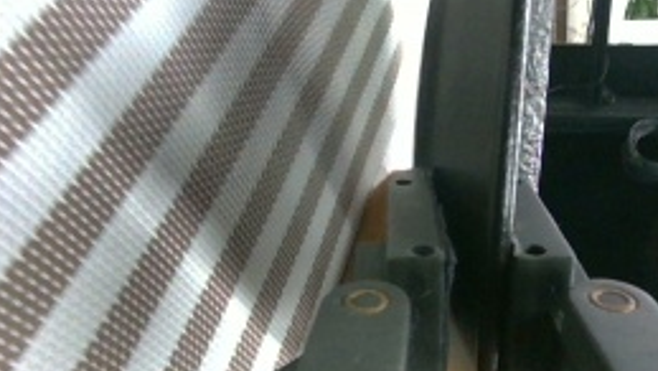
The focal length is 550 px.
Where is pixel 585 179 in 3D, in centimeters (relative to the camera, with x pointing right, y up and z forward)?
(72.8, 1.7, 148.2)

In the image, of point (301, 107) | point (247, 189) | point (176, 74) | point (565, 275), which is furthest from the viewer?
point (301, 107)

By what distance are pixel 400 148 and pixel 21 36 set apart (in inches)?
7.88

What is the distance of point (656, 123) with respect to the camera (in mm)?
1370

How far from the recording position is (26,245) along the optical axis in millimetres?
95

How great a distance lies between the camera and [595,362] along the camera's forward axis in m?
0.059

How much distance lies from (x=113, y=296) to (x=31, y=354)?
0.70 inches

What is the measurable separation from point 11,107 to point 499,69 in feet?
0.243

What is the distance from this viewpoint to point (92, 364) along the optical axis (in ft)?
0.358

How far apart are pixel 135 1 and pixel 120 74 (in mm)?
15

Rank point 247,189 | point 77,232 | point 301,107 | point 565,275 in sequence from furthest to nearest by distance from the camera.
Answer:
point 301,107 → point 247,189 → point 77,232 → point 565,275

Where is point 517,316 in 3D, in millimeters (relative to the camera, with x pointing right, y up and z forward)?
(27, -19, 77)

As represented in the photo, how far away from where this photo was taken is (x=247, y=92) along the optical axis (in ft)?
0.491

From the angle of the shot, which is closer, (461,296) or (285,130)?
(461,296)

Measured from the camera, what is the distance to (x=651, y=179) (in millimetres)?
1395

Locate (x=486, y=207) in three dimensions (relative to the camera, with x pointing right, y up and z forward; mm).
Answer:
(24, -3, 82)

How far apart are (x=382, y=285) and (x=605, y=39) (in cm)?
154.6

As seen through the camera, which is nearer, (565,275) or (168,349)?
(565,275)

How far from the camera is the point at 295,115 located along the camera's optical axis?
0.175 metres

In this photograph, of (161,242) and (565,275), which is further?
(161,242)

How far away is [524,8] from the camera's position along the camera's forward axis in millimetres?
75

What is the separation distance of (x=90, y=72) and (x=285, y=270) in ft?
0.296

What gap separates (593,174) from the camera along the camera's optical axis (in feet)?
4.839
